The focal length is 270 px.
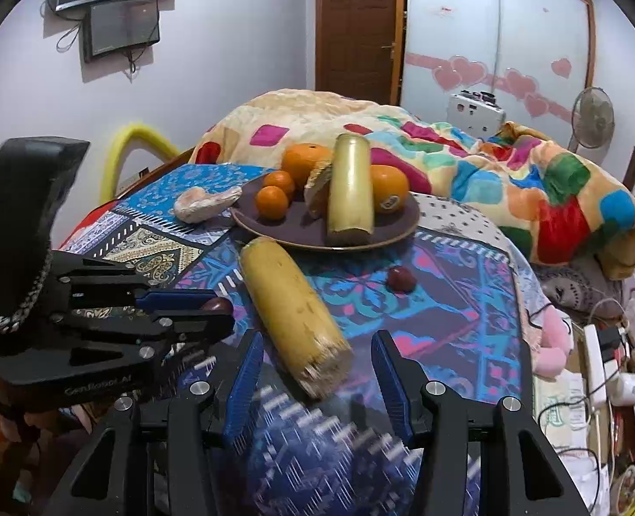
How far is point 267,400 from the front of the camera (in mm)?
130

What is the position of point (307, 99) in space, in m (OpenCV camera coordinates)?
(-0.031, -0.523, 0.775)

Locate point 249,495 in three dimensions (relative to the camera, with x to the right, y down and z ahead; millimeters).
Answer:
(-34, 116, 89)

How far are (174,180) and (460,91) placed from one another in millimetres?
1982

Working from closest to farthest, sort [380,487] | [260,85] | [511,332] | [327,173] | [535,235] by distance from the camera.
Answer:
[380,487], [511,332], [327,173], [535,235], [260,85]

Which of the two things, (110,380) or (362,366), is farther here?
(362,366)

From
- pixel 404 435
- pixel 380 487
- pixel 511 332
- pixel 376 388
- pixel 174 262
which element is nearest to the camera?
pixel 404 435

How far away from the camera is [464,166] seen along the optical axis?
0.497m

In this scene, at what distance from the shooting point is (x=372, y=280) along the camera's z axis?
8.19 inches

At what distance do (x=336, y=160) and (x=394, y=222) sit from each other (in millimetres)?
83

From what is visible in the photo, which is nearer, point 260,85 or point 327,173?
point 327,173

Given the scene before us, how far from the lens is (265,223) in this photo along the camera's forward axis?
252 mm

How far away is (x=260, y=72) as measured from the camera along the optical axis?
5.687ft

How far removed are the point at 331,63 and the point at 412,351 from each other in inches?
113.19

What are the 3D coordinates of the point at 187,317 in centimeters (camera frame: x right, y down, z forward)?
(-7.3, 3.3, 13.6)

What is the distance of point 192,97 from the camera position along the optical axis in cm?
126.0

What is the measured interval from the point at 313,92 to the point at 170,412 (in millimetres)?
1056

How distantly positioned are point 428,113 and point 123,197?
197.4 centimetres

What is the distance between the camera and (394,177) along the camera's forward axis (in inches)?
9.65

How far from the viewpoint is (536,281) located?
372mm

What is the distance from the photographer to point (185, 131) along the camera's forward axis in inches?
52.15

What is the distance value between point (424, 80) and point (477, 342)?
2058 mm

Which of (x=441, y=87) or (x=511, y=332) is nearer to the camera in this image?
(x=511, y=332)
